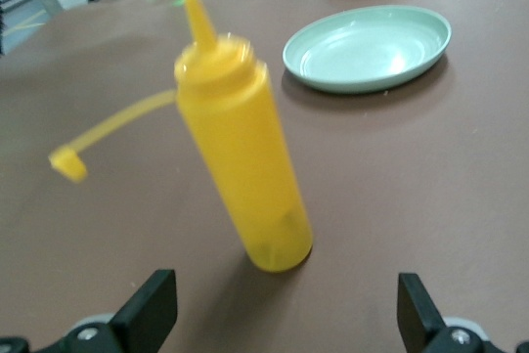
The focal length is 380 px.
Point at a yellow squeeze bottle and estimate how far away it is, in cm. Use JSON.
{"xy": [225, 99], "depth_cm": 17.1}
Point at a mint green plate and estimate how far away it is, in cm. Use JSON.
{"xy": [368, 48], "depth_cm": 47.0}
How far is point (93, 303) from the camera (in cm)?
26.2
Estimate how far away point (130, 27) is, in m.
0.76
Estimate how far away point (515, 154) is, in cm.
29.4
